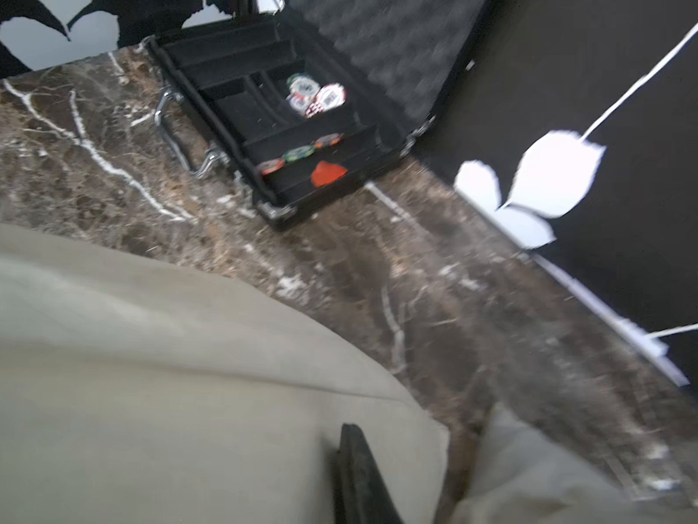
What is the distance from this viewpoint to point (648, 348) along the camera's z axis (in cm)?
37.6

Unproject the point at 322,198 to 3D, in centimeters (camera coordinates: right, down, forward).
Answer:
(-3.0, -6.4, 31.8)

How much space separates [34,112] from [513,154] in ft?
1.81

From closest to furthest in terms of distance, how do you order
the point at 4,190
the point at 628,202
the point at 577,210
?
the point at 4,190, the point at 628,202, the point at 577,210

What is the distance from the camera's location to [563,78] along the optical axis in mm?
308

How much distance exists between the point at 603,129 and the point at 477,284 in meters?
0.17

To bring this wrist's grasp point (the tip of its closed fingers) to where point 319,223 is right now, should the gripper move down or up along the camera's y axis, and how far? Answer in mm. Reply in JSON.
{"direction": "up", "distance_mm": 92}

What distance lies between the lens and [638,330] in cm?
37.8

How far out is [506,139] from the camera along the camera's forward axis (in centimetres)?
36.8

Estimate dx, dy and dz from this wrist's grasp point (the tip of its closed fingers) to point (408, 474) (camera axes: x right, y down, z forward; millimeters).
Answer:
(44, 62, 78)

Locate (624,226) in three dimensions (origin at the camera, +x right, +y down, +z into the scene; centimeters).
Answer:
(28.3, -3.4, 33.7)

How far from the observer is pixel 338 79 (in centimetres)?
40.2

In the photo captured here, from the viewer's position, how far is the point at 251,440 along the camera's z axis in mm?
124

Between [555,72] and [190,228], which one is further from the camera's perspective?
[555,72]

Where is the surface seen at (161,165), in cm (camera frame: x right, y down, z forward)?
(-20.8, -10.0, 30.6)

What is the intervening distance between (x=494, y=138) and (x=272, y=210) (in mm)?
282

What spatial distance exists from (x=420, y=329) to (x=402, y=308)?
0.03 meters

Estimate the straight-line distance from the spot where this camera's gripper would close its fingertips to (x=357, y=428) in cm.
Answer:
1.5

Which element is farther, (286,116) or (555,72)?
(286,116)

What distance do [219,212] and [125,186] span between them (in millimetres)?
99

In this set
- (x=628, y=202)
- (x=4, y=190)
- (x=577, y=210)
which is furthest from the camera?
(x=577, y=210)

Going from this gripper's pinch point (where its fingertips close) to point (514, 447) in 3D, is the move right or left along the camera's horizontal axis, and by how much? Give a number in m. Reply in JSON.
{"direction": "right", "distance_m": 0.128}

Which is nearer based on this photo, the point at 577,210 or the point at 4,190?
the point at 4,190

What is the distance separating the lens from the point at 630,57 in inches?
10.83

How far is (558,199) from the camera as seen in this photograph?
1.198 feet

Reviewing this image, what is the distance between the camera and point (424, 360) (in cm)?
28.3

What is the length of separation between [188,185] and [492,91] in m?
0.35
